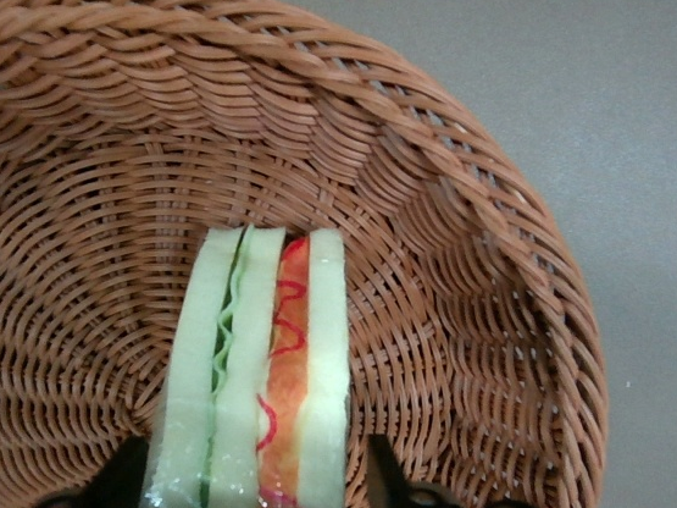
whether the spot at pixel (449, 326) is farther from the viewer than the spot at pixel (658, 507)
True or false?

False

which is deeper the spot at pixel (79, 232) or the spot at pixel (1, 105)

The spot at pixel (79, 232)

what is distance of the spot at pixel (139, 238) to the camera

17.4 cm

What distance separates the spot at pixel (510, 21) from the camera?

17.6 cm

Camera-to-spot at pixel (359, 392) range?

18.5 cm

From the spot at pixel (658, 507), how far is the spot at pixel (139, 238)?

25.8 cm

